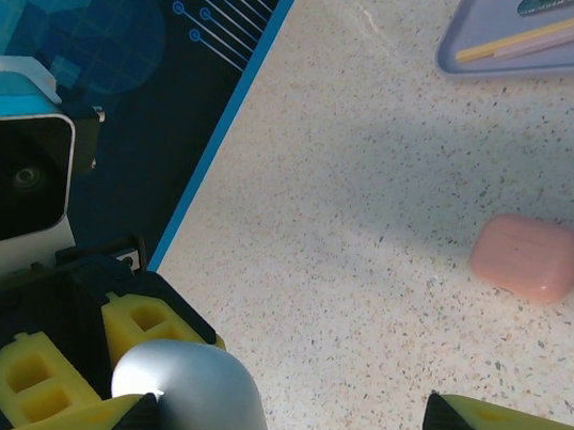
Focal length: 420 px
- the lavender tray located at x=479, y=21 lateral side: right
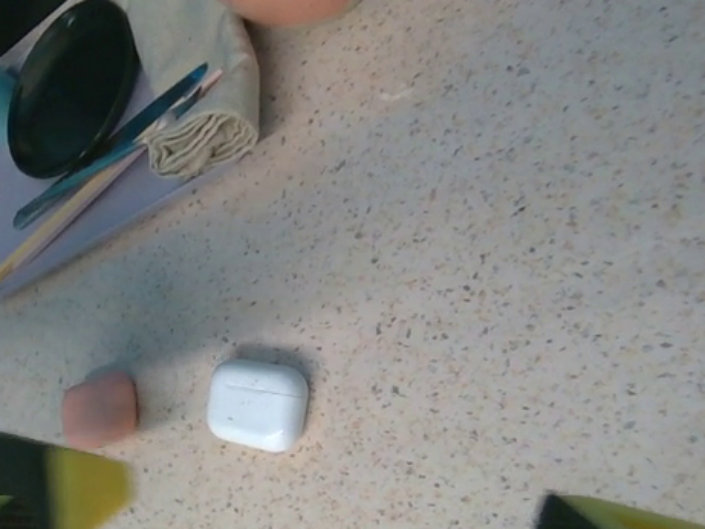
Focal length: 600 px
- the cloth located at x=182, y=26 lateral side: left
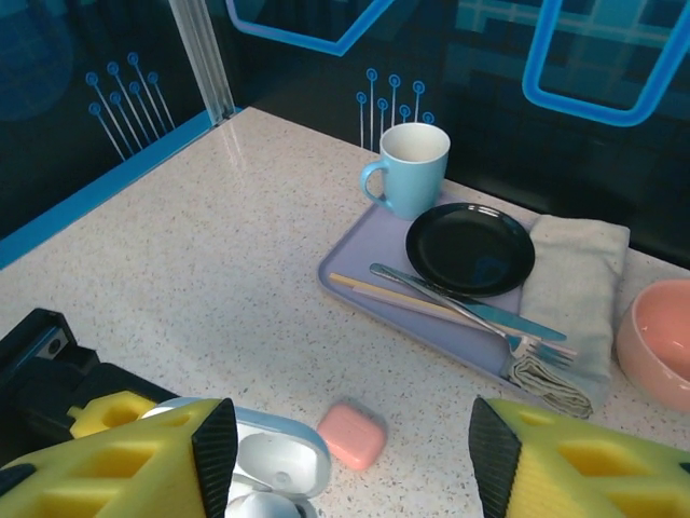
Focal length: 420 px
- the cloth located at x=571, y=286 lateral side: right
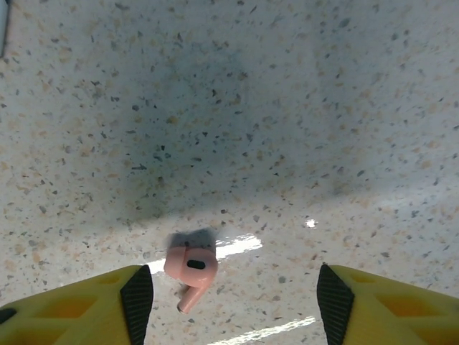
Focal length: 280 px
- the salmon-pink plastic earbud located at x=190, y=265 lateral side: left
